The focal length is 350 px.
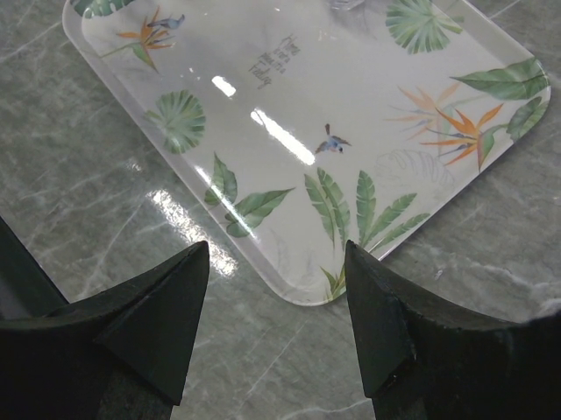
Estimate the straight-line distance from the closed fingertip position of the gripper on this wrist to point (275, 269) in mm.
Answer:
179

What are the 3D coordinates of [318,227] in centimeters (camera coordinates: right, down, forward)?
(2.9, 1.8, 32.0)

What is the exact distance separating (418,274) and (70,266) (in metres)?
0.35

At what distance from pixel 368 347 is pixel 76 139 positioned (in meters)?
0.40

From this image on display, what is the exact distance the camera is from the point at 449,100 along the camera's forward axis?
315 mm

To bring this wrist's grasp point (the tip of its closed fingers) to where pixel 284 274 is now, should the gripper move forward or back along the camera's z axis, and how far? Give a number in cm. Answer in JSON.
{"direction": "forward", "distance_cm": 17.3}

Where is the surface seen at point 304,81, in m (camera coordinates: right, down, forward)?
(0.017, -0.125, 0.339)

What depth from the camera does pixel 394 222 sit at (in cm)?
31.0

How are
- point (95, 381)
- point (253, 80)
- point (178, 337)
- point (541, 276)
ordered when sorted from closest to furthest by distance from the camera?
1. point (95, 381)
2. point (178, 337)
3. point (541, 276)
4. point (253, 80)

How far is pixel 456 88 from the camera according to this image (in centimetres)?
31.6

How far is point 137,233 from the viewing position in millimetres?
357

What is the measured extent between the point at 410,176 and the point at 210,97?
0.21 m

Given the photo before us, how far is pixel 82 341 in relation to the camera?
60 mm

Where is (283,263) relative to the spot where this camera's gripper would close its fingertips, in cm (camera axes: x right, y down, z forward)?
(0.2, 3.4, 17.4)

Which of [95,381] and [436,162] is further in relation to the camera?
[436,162]

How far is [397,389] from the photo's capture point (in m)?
0.08

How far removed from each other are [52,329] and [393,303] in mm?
69

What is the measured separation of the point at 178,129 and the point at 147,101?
0.164 ft

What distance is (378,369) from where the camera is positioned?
0.09m

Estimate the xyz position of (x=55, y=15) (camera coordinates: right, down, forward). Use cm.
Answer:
(-28.1, -23.4, 41.4)

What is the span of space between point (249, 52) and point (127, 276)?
0.858ft

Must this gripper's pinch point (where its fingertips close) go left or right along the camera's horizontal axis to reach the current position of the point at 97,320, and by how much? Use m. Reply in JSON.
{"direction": "left", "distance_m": 0.032}

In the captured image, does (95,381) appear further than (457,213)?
No

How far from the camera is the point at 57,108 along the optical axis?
395 millimetres

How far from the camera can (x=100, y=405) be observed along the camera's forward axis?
69 mm

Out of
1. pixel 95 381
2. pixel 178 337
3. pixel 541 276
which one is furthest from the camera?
pixel 541 276

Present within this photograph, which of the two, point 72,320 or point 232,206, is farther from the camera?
point 232,206
